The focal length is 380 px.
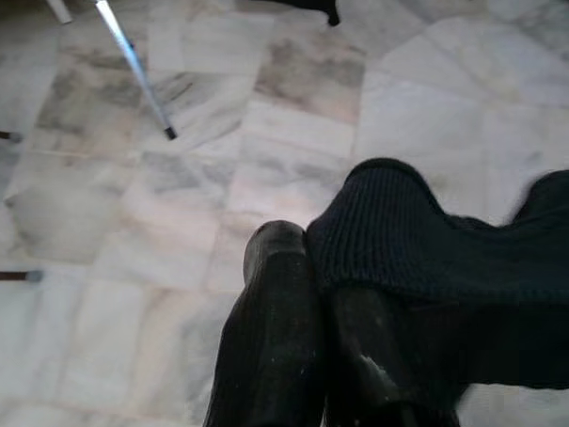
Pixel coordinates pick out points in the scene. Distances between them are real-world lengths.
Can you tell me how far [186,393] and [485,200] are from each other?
758 millimetres

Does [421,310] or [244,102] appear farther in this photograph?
[244,102]

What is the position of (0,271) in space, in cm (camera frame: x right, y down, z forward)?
(-60.1, 12.3, 79.3)

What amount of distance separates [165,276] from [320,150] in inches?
18.82

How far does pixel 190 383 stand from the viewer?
0.731 metres

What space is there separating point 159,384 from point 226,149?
0.564 m

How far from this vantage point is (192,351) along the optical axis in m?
0.759

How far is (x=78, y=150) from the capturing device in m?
1.009

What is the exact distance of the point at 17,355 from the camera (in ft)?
2.582

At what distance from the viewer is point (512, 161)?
90.5 centimetres

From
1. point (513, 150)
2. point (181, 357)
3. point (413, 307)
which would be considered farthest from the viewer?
point (513, 150)

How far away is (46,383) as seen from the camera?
2.497ft

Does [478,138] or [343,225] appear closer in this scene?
[343,225]

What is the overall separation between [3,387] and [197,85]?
0.868 meters

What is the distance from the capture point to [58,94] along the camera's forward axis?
3.686 ft

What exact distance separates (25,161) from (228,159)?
1.800ft

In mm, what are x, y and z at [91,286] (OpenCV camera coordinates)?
(-425, 161, 831)

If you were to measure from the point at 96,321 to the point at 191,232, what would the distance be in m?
0.272

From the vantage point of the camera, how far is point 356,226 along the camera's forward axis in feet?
0.248

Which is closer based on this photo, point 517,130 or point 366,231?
point 366,231

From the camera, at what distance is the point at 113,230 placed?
2.906 ft

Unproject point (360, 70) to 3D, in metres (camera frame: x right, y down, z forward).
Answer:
(0.219, -0.412, 1.088)

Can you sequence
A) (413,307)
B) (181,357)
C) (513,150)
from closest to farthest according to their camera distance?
(413,307) < (181,357) < (513,150)
